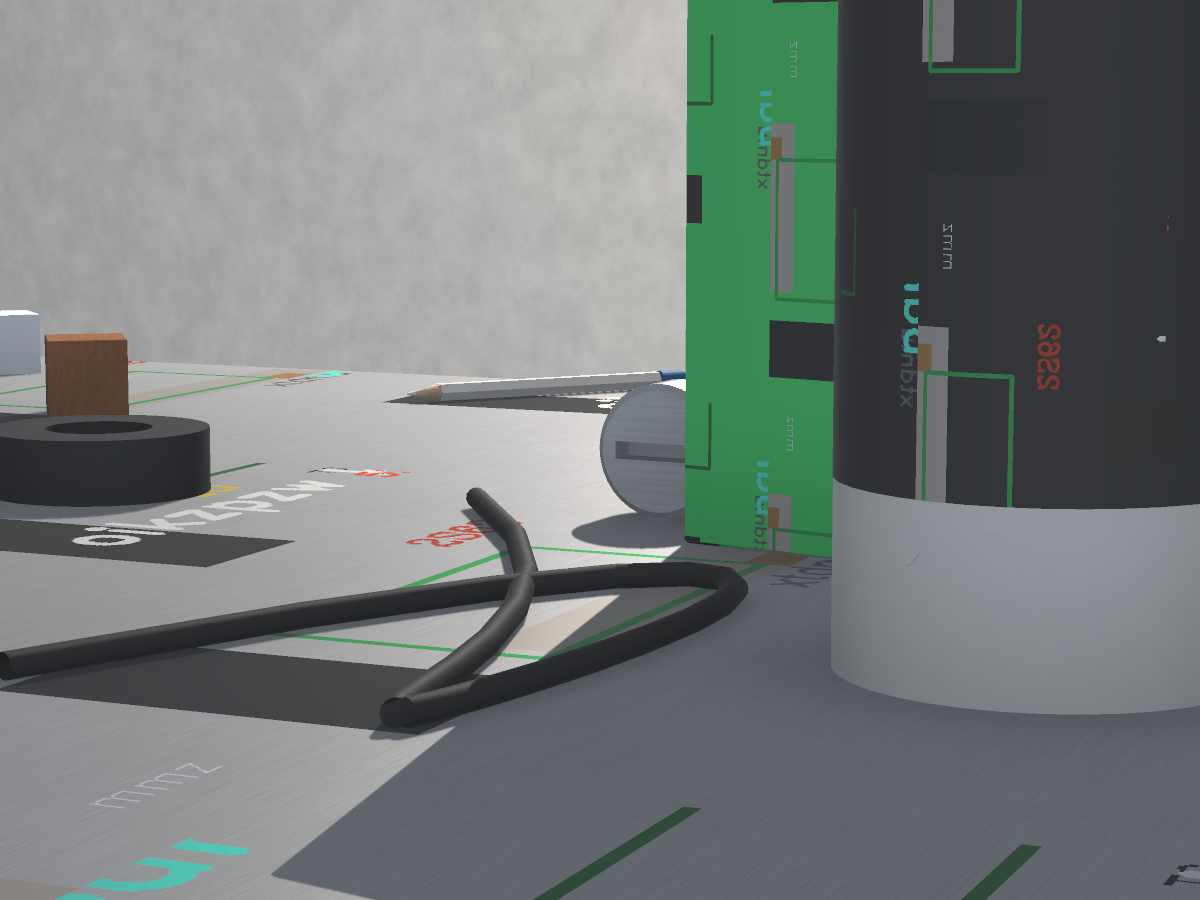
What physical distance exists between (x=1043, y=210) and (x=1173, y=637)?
87 millimetres

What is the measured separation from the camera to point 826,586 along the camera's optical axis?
0.68m

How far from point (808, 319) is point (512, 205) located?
3.28 meters

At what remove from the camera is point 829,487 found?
712 millimetres

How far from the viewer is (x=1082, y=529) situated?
0.53m

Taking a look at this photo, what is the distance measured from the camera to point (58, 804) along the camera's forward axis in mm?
470

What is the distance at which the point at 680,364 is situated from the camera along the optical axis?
12.558ft

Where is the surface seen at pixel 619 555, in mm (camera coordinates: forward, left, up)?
(721, -5, -27)

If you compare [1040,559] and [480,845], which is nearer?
[480,845]

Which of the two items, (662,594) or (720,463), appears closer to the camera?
(662,594)

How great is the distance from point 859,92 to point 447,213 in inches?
138.14

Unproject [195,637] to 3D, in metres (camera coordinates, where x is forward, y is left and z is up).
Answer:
(0.599, 0.087, -0.040)

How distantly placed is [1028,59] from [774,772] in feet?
0.47

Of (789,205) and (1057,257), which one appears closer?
(1057,257)

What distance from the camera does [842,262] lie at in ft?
1.85

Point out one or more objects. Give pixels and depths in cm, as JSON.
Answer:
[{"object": "cube", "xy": [86, 374], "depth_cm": 101.4}]

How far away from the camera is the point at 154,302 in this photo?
4402 millimetres

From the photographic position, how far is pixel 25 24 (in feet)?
14.78
